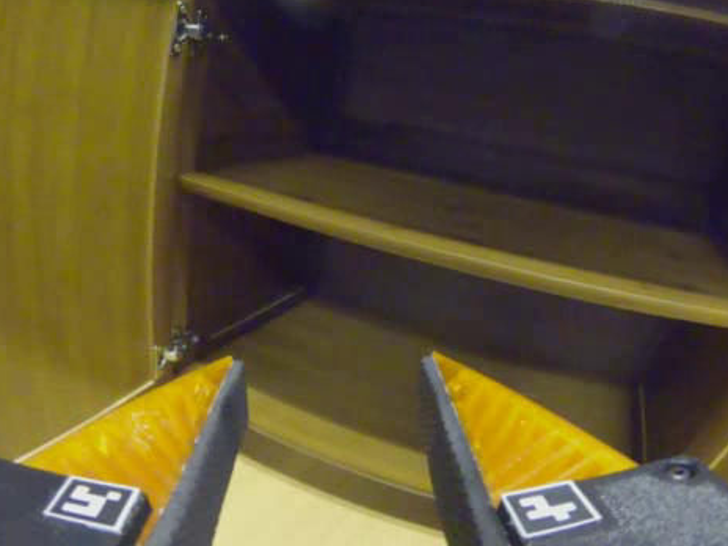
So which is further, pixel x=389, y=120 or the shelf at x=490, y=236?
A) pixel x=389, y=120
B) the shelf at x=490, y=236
A) pixel x=389, y=120
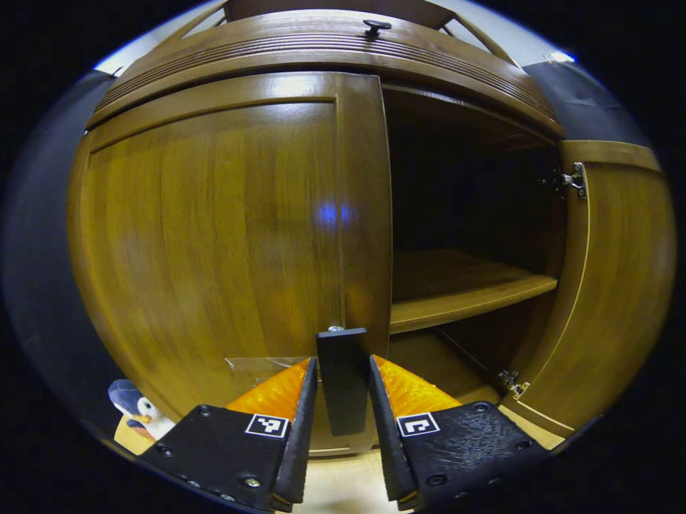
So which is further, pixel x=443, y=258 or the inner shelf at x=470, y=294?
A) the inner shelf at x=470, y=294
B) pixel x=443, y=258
B) pixel x=443, y=258
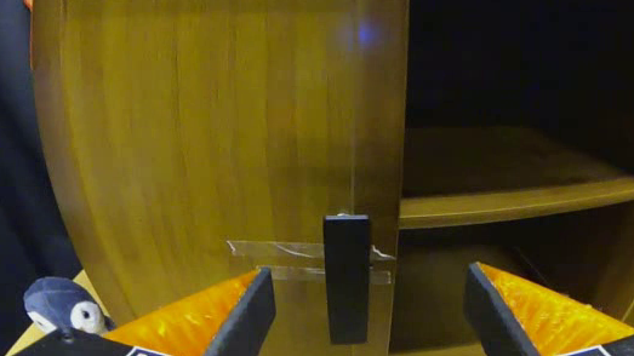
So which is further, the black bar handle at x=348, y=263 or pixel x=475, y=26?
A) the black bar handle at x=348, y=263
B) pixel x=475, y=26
B) pixel x=475, y=26
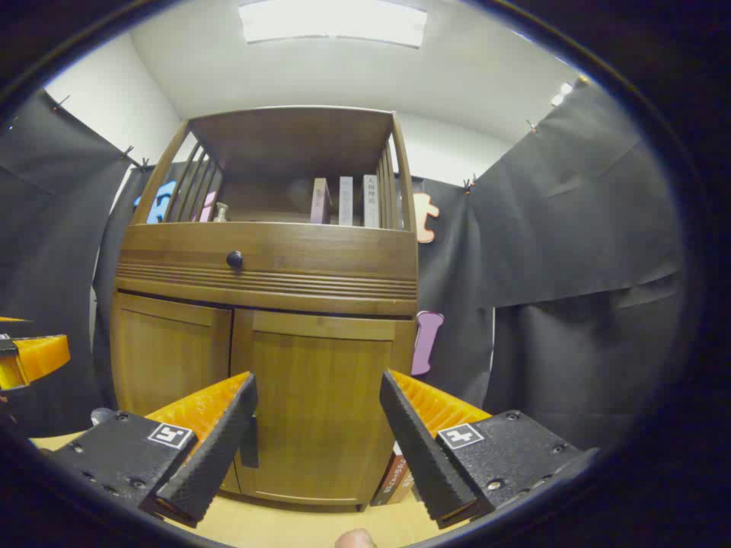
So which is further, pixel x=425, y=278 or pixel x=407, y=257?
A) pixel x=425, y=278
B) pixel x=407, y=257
A) pixel x=425, y=278
